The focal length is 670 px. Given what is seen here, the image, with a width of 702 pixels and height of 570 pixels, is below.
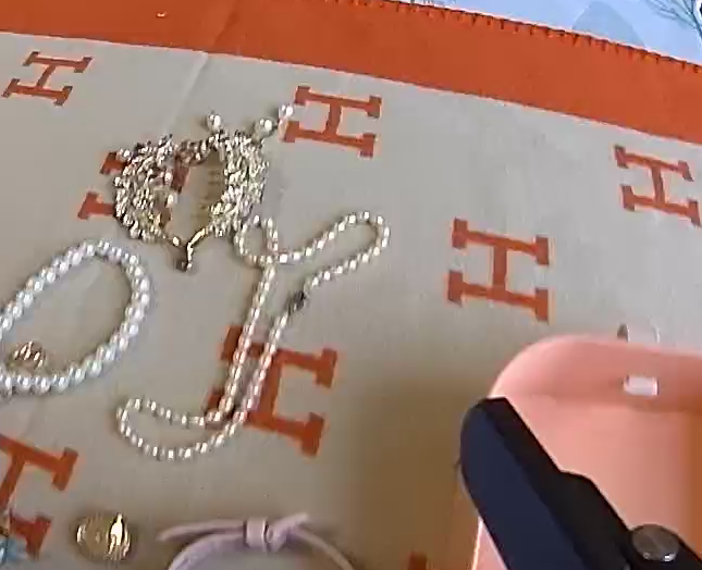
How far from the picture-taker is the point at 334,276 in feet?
0.939

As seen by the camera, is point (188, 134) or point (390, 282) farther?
point (188, 134)

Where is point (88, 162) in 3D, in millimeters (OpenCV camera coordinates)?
(-133, -62, 315)

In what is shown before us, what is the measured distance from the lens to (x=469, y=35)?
38.1cm

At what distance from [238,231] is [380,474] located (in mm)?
125

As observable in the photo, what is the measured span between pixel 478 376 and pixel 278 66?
20.6cm

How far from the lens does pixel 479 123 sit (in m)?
0.339

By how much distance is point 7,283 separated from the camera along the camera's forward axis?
275mm

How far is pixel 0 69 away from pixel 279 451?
11.59 inches

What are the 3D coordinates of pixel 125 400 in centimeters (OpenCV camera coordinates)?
(-8.7, 4.7, 25.0)

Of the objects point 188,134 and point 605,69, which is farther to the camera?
point 605,69

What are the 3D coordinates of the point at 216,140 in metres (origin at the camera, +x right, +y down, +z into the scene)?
(-0.067, -0.072, 0.324)

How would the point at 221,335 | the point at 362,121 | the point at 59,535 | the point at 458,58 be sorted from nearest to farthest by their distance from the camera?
the point at 59,535 → the point at 221,335 → the point at 362,121 → the point at 458,58

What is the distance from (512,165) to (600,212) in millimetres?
51

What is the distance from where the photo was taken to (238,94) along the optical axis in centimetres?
34.5

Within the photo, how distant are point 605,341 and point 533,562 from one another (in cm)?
14.2

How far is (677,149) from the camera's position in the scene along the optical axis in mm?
338

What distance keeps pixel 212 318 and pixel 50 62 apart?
0.211 m

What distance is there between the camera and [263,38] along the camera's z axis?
372 millimetres

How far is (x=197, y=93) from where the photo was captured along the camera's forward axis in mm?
345

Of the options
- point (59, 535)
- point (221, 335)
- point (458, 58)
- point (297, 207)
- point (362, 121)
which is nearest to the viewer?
point (59, 535)

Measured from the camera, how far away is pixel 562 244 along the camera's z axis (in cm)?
30.1

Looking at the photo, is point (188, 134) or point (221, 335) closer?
point (221, 335)
